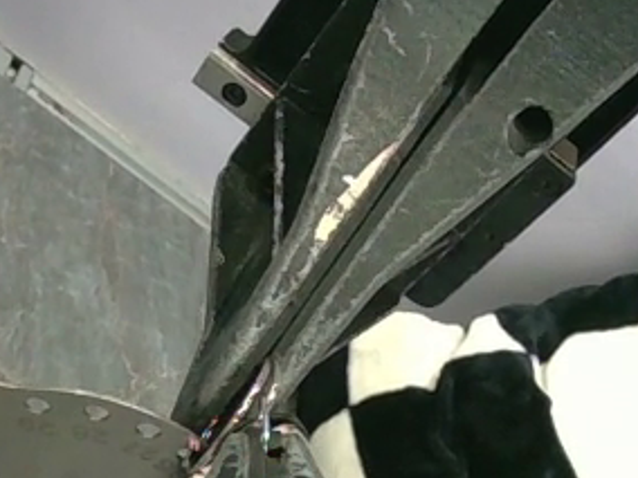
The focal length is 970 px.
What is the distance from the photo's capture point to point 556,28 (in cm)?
17.2

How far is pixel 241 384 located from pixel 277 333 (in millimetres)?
11

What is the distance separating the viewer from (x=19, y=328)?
57.9 cm

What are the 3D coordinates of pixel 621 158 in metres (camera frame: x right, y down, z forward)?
(0.241, -0.063, 0.799)

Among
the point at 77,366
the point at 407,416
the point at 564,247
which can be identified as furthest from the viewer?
the point at 564,247

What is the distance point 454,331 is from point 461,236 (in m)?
0.510

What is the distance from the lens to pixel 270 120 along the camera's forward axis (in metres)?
0.212

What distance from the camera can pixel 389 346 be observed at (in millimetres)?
694

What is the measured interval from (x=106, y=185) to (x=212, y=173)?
129mm

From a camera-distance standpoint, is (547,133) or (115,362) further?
(115,362)

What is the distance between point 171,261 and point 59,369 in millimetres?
150

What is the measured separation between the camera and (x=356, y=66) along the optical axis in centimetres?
17.4

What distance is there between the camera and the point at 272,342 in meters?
0.167

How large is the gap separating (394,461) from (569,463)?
11.3cm

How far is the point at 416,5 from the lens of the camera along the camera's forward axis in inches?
6.78

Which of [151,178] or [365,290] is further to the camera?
[151,178]

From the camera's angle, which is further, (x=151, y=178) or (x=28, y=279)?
(x=151, y=178)

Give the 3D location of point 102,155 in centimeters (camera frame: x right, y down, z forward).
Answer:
(-15.9, -6.0, 71.2)

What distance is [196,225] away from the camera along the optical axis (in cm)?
75.8

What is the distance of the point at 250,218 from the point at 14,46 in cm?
57.1

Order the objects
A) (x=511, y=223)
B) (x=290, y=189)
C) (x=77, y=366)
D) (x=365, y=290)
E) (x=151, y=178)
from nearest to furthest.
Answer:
1. (x=365, y=290)
2. (x=290, y=189)
3. (x=511, y=223)
4. (x=77, y=366)
5. (x=151, y=178)

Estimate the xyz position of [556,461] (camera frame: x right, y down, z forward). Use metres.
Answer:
(0.151, 0.143, 0.618)

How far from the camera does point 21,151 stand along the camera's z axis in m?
0.650
